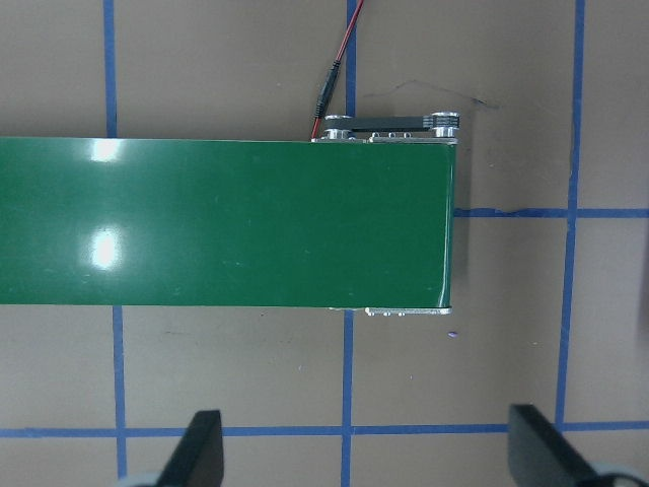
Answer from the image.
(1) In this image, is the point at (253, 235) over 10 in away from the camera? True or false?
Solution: true
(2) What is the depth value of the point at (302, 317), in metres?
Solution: 0.501 m
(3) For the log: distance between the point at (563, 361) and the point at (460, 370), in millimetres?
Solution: 115 mm
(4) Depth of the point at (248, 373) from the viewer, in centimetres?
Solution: 50.5 cm
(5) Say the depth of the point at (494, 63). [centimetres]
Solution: 48.2 cm
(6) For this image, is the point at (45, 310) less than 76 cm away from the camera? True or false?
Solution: true
